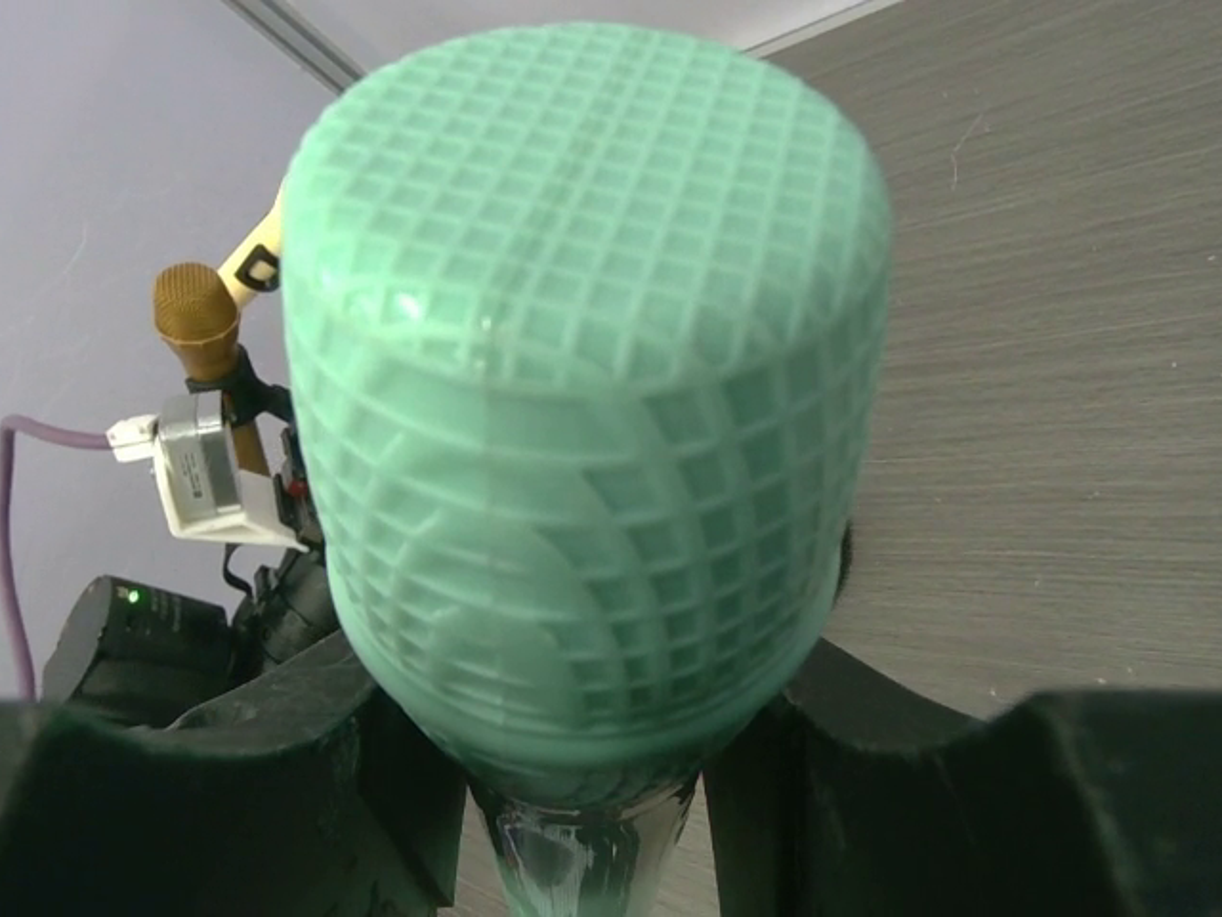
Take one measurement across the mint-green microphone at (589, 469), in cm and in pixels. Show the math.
Physical size ≈ 4.4 cm
Edges: (310, 469), (858, 469)
Size in pixels = 858 - 310 = 548 px
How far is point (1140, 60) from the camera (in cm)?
45.3
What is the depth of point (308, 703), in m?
0.080
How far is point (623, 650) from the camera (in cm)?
6.5
